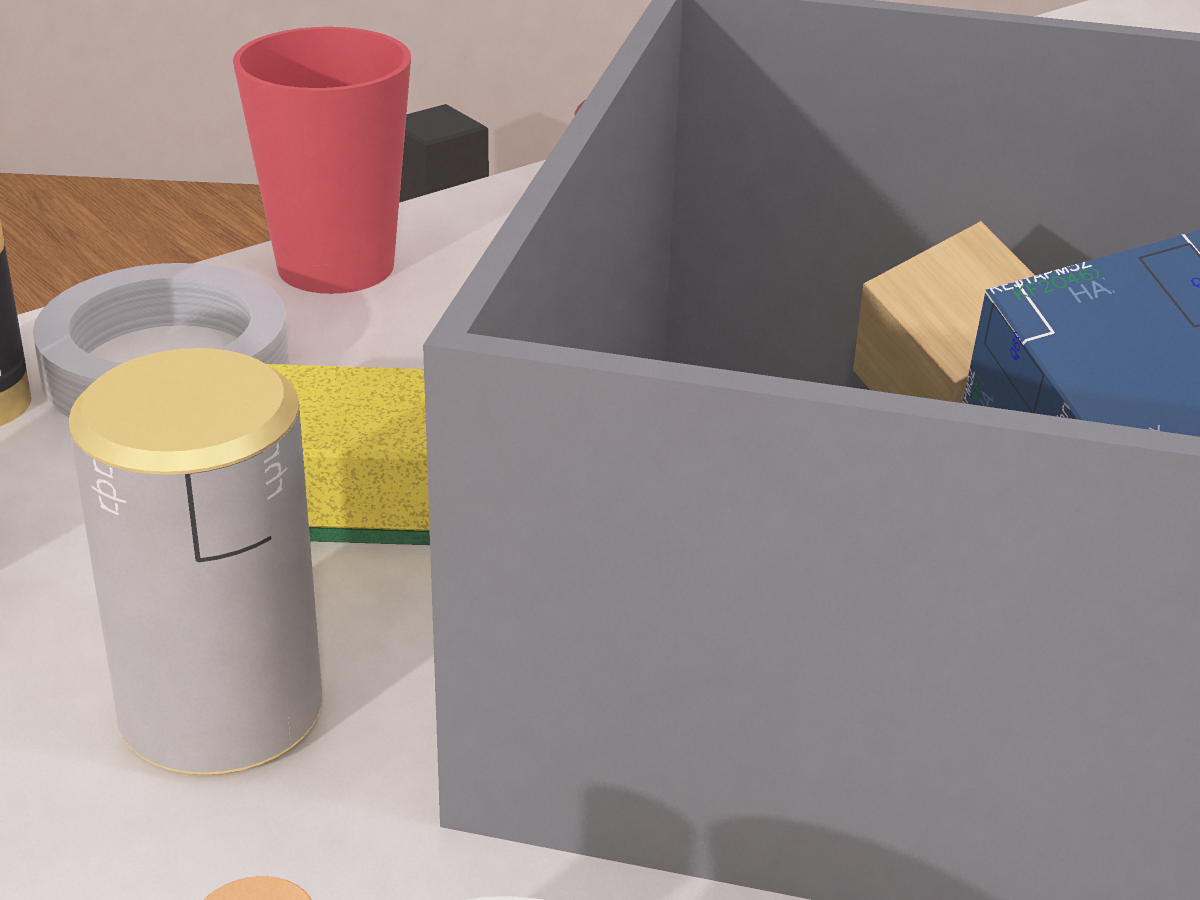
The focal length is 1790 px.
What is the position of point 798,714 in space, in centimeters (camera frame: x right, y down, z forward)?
(5.4, 7.3, 49.2)

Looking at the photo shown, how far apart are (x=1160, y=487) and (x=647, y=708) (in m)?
0.156

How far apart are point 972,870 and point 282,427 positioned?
0.767 feet

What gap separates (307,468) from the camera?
2.142 ft

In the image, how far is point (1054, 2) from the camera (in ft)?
9.447

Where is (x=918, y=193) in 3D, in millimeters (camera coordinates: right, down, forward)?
(127, -102, 715)

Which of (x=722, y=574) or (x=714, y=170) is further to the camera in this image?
(x=714, y=170)

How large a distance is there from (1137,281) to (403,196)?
2.124 meters

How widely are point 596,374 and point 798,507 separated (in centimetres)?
6.2

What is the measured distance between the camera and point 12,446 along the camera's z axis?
722 mm

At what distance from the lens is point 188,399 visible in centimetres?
52.3

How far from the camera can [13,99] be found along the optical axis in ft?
10.084

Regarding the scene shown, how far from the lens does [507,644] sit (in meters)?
0.504

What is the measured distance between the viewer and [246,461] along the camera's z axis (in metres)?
0.507

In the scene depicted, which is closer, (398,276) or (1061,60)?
(1061,60)

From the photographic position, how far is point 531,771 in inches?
20.78

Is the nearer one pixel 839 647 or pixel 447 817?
pixel 839 647
